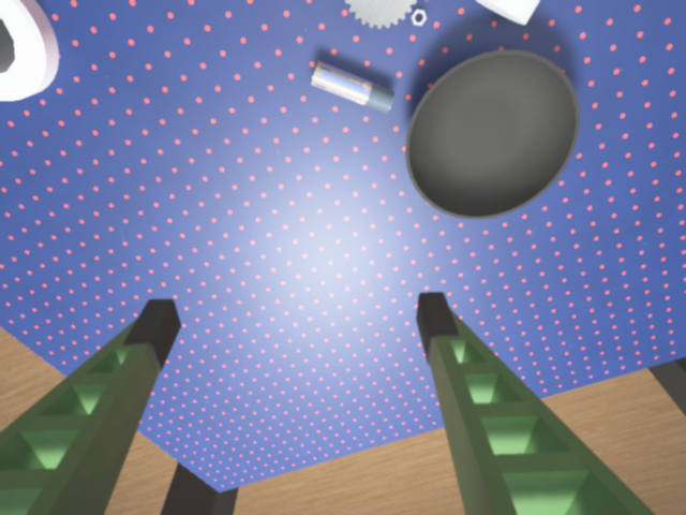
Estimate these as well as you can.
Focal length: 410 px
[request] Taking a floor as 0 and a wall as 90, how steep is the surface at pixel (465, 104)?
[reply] 0 degrees
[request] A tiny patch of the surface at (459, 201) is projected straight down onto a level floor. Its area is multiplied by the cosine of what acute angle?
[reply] 52 degrees
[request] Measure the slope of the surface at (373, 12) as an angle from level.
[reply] 0 degrees
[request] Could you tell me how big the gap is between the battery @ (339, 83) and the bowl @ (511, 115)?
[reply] 2.0 cm
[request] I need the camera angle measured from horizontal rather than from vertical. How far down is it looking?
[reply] 56 degrees
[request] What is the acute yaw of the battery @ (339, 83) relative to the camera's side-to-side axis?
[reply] 20 degrees
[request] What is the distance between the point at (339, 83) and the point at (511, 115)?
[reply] 14.8 cm
